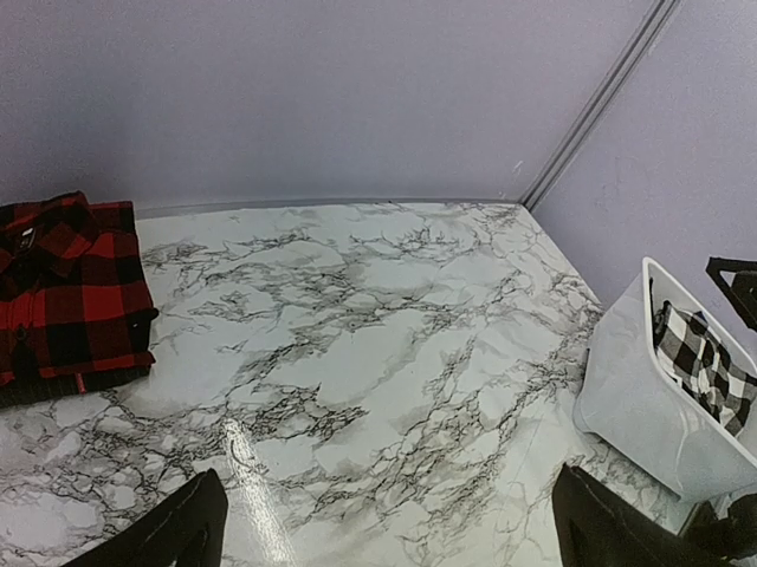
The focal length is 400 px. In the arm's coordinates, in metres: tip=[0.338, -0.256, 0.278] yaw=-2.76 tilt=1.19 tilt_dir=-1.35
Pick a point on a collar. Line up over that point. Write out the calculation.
Collar: at (62, 223)
Spot straight below the gripper: (274, 552)
Gap right in the image ≈ -0.276 m
Gap up in the image ≈ 0.231 m
Image right, in the arm's axes = (cos(yaw), sin(yaw)) = (cos(-2.76), sin(-2.76)) = (-0.928, -0.372)
Image up, in the arm's axes = (-sin(yaw), cos(yaw)) = (0.372, -0.928)
Move = gap right * image right + gap up * image up = -0.276 * (-0.928, -0.372) + 0.231 * (0.372, -0.928) = (0.342, -0.112) m
New position = tip + move = (0.338, -0.256) + (0.342, -0.112) = (0.680, -0.368) m
Length of the move = sqrt(0.342^2 + (-0.112)^2) = 0.360 m
Lined up before moving (within 0.02 m)? 0.360 >= 0.02, so no
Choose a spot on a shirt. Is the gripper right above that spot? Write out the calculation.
Shirt: at (77, 312)
Spot straight below the gripper: (274, 552)
Gap right in the image ≈ -0.214 m
Gap up in the image ≈ 0.151 m
Image right, in the arm's axes = (cos(yaw), sin(yaw)) = (cos(-2.76), sin(-2.76)) = (-0.928, -0.372)
Image up, in the arm's axes = (-sin(yaw), cos(yaw)) = (0.372, -0.928)
Move = gap right * image right + gap up * image up = -0.214 * (-0.928, -0.372) + 0.151 * (0.372, -0.928) = (0.255, -0.061) m
New position = tip + move = (0.338, -0.256) + (0.255, -0.061) = (0.593, -0.317) m
Length of the move = sqrt(0.255^2 + (-0.061)^2) = 0.262 m
Lined up (within 0.02 m)? 0.262 >= 0.02, so no
